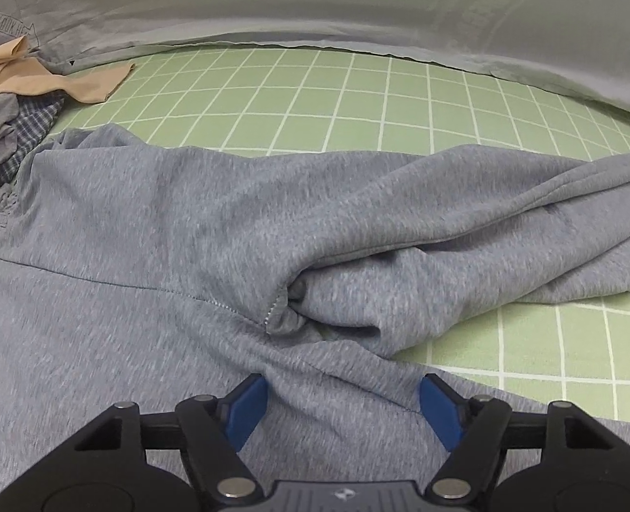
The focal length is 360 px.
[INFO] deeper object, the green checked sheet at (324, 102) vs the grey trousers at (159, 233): the green checked sheet
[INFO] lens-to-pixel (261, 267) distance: 6 inches
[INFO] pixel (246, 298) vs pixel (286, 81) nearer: pixel (246, 298)
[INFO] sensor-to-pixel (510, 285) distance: 6 inches
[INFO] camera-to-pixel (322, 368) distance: 6 inches
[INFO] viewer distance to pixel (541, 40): 11 inches
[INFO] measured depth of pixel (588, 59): 11 inches
